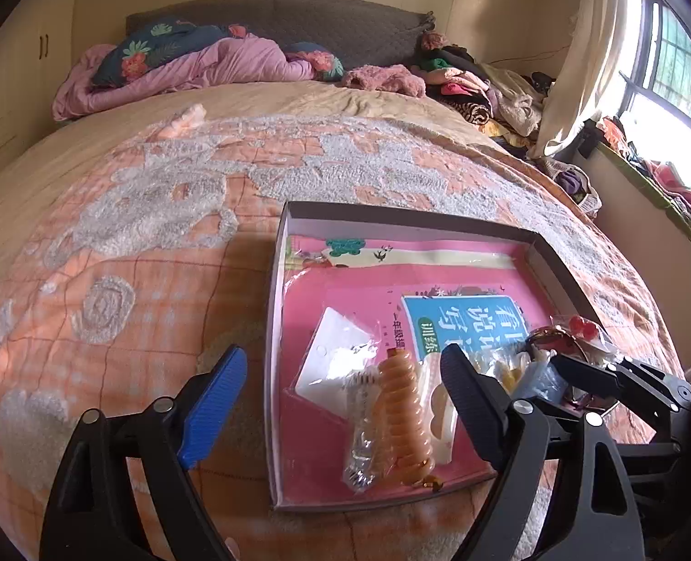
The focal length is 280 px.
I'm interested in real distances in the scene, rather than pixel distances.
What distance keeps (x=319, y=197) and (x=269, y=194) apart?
0.191 ft

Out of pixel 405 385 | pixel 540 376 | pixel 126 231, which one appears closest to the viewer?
pixel 405 385

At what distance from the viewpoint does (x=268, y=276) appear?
22.0cm

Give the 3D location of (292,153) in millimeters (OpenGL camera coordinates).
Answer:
(-81, 198, -401)

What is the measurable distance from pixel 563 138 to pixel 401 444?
184.9 cm

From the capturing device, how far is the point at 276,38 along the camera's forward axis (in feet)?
4.009

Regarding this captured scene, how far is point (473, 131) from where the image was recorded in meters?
0.803

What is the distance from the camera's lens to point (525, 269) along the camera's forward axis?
0.289 metres

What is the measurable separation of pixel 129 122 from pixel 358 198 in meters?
0.795

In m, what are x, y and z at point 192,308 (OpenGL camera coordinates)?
(-0.112, -0.021, -0.184)

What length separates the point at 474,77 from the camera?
1.156m

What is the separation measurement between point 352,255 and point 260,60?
1233 millimetres

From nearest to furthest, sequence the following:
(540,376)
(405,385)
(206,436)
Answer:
(206,436)
(405,385)
(540,376)

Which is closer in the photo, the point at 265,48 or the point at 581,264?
the point at 581,264

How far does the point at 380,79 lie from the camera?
1095 millimetres

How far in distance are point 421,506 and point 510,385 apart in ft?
0.336

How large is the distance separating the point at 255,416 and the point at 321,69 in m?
1.430

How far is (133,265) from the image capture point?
19.1cm

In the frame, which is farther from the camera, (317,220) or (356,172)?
(356,172)

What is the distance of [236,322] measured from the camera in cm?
18.5

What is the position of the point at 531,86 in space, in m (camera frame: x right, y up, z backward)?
(1.249, 1.285, -1.227)

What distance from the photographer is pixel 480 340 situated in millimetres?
203
